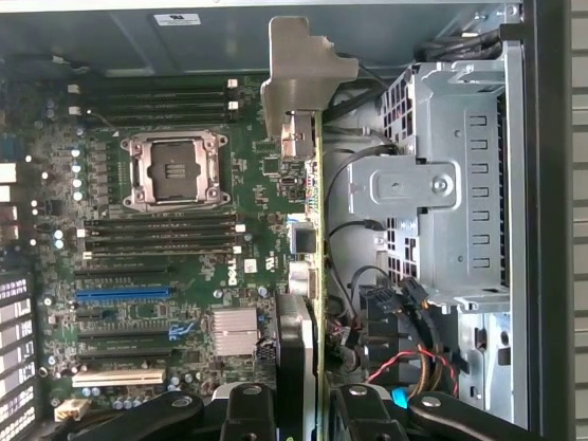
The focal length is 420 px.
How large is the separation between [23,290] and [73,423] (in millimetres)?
130

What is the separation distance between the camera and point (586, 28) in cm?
42.1

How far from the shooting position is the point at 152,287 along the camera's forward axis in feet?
1.304

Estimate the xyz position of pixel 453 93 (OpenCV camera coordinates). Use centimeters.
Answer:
(12.3, -9.8, 32.8)

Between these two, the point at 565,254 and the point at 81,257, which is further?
the point at 81,257

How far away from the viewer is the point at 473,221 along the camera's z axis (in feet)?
1.110

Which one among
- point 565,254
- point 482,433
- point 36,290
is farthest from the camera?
point 36,290

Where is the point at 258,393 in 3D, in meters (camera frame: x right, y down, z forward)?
(-0.009, 0.044, 0.103)

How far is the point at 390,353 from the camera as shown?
0.339 meters

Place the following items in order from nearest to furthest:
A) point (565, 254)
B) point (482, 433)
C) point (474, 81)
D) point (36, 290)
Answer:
point (482, 433)
point (565, 254)
point (474, 81)
point (36, 290)

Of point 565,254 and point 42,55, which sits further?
point 42,55

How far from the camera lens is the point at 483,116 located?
0.340 m

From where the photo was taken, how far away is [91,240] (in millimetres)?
389

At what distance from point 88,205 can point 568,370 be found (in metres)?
0.413

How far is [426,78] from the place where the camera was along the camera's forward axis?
0.291m

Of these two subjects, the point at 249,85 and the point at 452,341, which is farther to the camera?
the point at 249,85

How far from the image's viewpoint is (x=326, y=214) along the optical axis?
0.410 meters

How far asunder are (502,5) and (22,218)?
42.9 centimetres

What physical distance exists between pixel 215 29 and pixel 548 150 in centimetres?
24.4

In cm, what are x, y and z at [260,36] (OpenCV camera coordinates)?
(-2.6, -14.1, 32.3)

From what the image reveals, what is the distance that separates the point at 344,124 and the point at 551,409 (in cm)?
29.6

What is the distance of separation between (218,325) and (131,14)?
0.271m

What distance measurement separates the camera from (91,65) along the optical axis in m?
0.370
